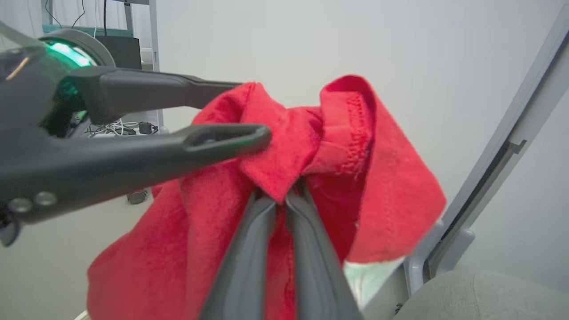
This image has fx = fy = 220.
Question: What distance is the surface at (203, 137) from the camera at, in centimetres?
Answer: approx. 6.9 centimetres

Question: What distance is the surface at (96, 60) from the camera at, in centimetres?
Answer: approx. 12.0 centimetres

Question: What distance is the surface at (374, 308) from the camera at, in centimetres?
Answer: approx. 58.5 centimetres

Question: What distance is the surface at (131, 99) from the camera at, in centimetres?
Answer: approx. 9.4 centimetres

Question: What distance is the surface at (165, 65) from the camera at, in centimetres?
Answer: approx. 71.8 centimetres

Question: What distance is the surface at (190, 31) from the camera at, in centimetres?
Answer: approx. 63.7 centimetres

